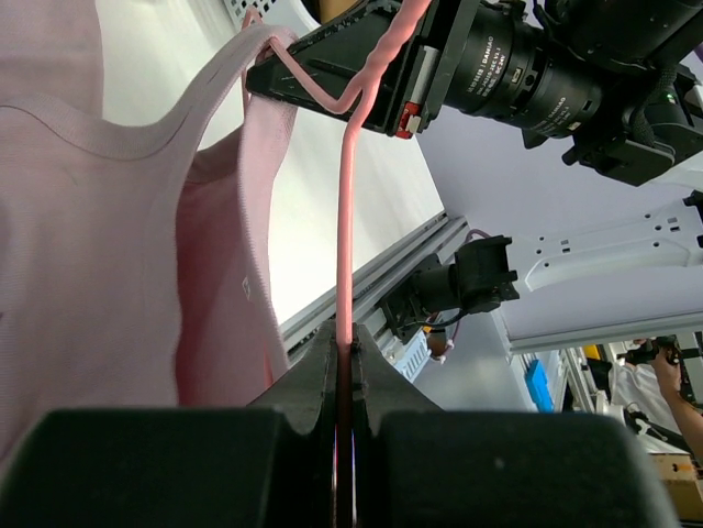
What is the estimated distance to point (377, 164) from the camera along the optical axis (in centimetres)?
64.4

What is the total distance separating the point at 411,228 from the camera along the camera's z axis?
691 millimetres

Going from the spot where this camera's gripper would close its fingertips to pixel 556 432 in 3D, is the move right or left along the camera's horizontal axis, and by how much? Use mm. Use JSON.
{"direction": "right", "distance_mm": 17}

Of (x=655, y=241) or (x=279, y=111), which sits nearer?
(x=279, y=111)

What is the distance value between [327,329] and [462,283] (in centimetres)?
45.1

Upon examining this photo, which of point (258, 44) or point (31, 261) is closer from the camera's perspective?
point (258, 44)

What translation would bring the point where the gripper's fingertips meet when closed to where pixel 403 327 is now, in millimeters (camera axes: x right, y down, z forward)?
(69, 59, 417)

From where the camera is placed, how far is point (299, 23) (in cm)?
39.1

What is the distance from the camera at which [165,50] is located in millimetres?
379

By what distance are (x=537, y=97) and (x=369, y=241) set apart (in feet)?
1.12

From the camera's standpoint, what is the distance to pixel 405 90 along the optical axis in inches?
9.05

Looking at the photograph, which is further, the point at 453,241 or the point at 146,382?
the point at 453,241

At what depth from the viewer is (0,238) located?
0.25 meters

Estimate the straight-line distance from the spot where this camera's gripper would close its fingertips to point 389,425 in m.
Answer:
0.11

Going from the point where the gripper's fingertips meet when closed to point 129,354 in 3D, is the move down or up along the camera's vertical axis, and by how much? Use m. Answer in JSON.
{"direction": "down", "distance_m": 0.040}

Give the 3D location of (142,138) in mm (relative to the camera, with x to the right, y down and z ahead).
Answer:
(-151, -93, 305)

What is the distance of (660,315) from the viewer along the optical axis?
77.9 cm

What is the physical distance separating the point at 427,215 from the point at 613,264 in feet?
1.10

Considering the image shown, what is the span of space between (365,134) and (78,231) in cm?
43.5

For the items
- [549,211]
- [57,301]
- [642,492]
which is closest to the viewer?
[642,492]

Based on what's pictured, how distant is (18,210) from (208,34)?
0.865 feet

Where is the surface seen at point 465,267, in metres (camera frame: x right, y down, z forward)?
(0.146, 0.000, 0.557)

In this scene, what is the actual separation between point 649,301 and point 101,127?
883mm

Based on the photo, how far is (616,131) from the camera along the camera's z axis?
0.26 meters

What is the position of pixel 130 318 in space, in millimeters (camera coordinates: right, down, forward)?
(-156, 35, 298)

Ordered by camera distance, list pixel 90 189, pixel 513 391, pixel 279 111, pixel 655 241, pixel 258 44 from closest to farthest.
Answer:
pixel 258 44 → pixel 279 111 → pixel 90 189 → pixel 655 241 → pixel 513 391

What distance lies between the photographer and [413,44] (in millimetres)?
223
